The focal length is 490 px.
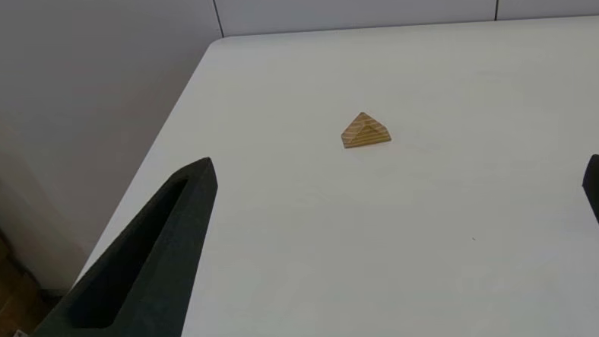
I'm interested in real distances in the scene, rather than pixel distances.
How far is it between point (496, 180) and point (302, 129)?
21.0cm

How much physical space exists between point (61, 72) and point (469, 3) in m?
0.633

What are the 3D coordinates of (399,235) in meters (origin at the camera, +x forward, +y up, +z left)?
(0.392, -0.055, -0.082)

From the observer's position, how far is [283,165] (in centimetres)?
48.7

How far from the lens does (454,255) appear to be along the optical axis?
1.204 ft

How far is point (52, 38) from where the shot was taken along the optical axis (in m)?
0.797

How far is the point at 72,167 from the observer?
966mm

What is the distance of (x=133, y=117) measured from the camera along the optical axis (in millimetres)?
875

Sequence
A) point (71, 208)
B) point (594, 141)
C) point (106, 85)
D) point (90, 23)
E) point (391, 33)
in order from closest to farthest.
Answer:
1. point (594, 141)
2. point (391, 33)
3. point (90, 23)
4. point (106, 85)
5. point (71, 208)

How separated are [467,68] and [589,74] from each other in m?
0.144

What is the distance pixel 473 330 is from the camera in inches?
12.33

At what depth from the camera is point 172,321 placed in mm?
93

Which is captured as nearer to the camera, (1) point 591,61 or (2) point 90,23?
(1) point 591,61

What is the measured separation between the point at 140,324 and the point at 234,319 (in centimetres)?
28.6

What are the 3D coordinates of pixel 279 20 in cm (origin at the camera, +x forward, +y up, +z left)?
(73.2, 21.3, 2.6)

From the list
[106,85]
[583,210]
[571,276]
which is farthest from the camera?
[106,85]

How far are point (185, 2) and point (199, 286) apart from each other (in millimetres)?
486

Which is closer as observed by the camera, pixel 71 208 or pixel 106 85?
pixel 106 85

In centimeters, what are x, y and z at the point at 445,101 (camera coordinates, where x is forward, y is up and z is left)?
(53.9, 7.5, -16.4)

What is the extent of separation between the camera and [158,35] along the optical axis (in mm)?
771

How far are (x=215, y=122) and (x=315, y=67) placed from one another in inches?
6.19

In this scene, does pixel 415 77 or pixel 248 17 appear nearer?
pixel 415 77

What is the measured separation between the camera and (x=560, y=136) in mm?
463
